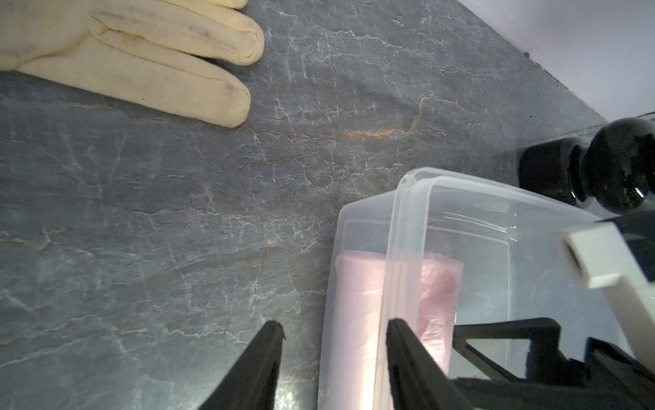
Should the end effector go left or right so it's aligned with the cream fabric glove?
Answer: With respect to the fingers, the cream fabric glove is located on the left.
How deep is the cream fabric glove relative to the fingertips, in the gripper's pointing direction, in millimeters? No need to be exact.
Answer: Counting only the direction the gripper points, the cream fabric glove is ahead of the jaw tips by 83 mm.
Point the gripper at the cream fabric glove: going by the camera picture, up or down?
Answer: In the camera picture, the vertical way to aim at the cream fabric glove is up.
